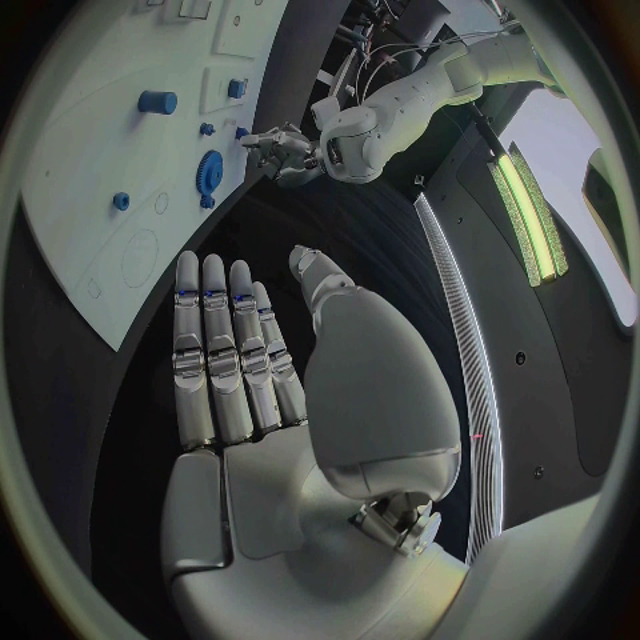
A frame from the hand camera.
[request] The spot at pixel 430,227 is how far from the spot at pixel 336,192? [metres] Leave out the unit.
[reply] 1.87
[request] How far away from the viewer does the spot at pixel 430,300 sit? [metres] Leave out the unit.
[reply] 1.24
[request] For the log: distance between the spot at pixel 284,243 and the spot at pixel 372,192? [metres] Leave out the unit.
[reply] 1.63
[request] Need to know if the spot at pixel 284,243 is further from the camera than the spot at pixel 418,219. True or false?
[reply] false
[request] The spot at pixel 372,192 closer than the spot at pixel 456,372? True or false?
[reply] false
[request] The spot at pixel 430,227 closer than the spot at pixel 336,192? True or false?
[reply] false
